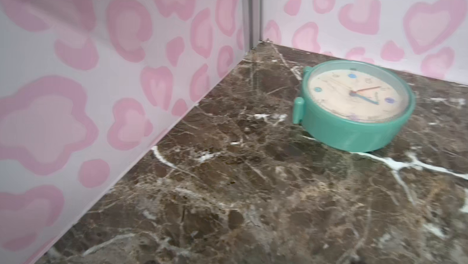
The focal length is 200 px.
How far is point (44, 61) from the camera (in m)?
0.17
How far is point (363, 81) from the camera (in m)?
0.25
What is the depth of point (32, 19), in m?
0.16
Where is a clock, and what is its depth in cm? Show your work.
Location: (356, 105)
Edge pixels: (301, 90), (405, 122)
Size in the image = √((405 − 301)² + (122 − 90)²) = 109 px
Actual size ≈ 11.2 cm
Depth = focal length × actual size ÷ size in the image = 200 × 11.2 ÷ 109 = 20.6 cm
